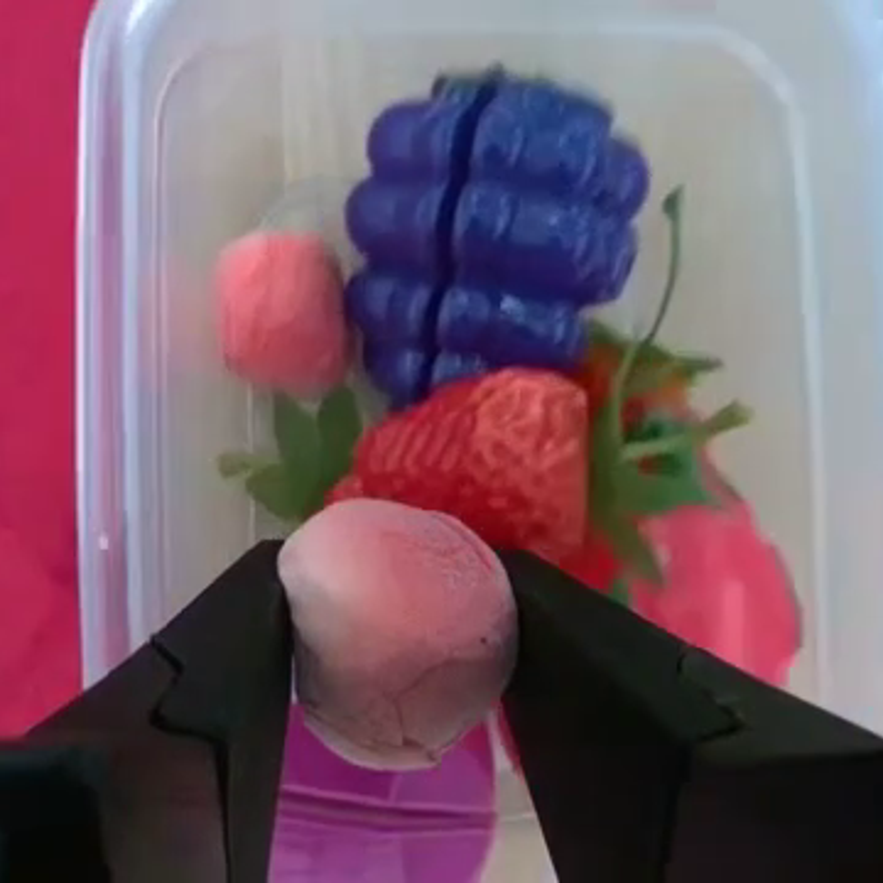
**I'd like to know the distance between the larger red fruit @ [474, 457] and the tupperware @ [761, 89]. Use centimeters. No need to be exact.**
about 12 centimeters

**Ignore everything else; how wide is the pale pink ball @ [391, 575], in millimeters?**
about 25 millimeters

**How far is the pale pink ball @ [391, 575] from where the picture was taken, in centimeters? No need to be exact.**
about 9 centimeters

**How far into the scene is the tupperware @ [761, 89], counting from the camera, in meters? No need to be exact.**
about 0.17 meters

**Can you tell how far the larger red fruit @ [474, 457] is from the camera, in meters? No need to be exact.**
about 0.11 meters

